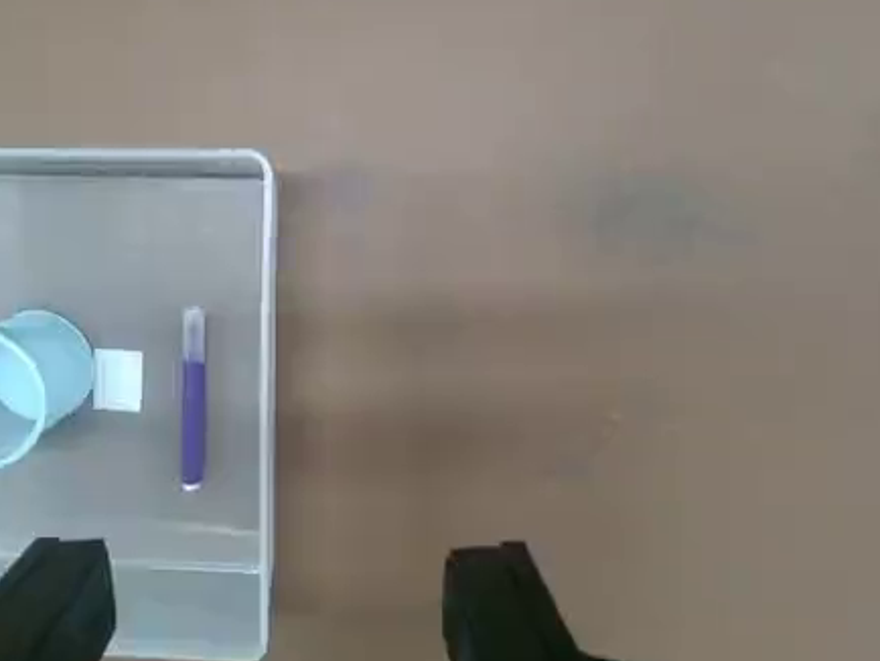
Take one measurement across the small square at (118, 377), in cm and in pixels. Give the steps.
True span ≈ 4.5 cm
Edges: (118, 349), (118, 410)
Span in pixels = 410 - 349 = 61 px
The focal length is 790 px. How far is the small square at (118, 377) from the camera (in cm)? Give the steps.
Depth = focal length · true span / span in pixels = 790 · 4.5 / 61 = 58.3 cm
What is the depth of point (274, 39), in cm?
54.1
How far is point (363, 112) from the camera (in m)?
0.545
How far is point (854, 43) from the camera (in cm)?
52.7
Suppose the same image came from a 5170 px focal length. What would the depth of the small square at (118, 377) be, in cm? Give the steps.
Depth = focal length · true span / span in pixels = 5170 · 4.5 / 61 = 381.4 cm
